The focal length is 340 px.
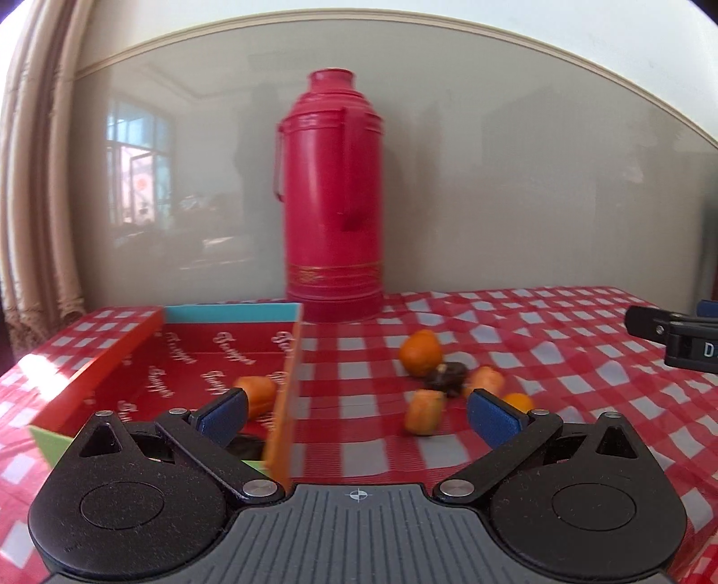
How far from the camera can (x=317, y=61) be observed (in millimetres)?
479

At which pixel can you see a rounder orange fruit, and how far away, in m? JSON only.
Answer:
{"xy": [420, 358], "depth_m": 0.303}

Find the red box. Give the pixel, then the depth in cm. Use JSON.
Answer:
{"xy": [112, 360], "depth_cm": 23.5}

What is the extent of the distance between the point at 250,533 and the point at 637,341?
0.524 metres

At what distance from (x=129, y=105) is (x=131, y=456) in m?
0.719

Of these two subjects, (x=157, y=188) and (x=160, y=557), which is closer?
(x=160, y=557)

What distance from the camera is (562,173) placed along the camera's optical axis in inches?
22.49

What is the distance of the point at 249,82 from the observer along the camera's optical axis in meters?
0.480

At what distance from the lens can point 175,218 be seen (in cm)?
54.0

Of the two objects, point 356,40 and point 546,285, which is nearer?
point 356,40

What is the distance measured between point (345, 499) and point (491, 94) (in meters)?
0.697

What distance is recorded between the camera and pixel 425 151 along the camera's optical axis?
54.7cm

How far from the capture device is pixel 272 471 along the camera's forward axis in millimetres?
136

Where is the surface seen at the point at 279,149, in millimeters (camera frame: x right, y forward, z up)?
(-114, 437, 233)

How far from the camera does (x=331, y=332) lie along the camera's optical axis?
42.7cm

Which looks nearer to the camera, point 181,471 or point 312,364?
point 181,471

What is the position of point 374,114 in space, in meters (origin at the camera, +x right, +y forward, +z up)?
(0.022, 0.399, 0.265)

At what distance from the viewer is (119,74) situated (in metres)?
0.427

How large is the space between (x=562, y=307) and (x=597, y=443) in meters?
0.525
